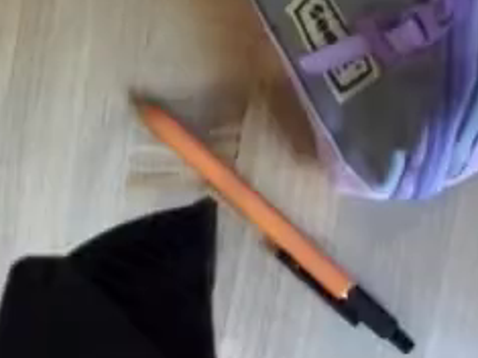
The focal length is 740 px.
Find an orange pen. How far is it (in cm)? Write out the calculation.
Position in the image: (257, 220)
Opposite edges: (133, 103), (406, 350)
Apparent size = √((406 − 133)² + (350 − 103)²) = 368 px
True size ≈ 15.4 cm
Depth = focal length × true size / apparent size = 740 × 15.4 / 368 = 31.0 cm
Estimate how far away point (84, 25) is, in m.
0.32
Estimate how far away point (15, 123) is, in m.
0.33
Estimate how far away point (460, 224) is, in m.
0.30
